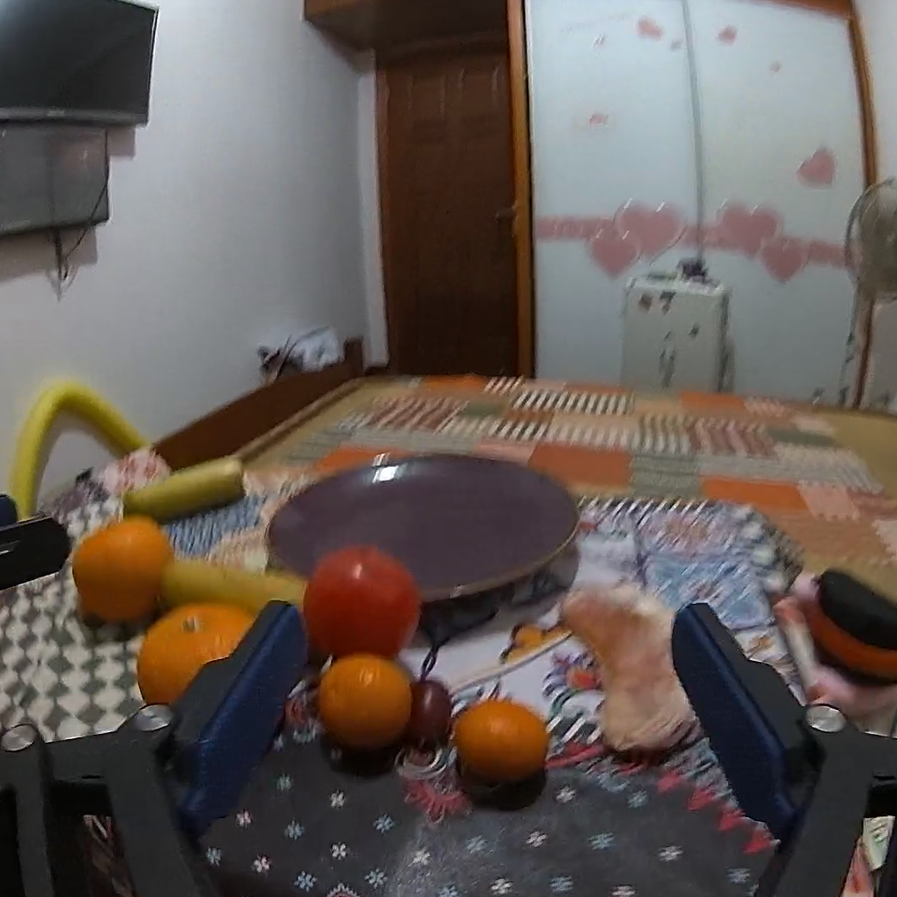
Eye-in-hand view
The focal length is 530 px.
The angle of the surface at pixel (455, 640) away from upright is 90°.
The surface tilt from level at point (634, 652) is 33°.
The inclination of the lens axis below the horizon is 21°.
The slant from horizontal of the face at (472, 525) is 5°.
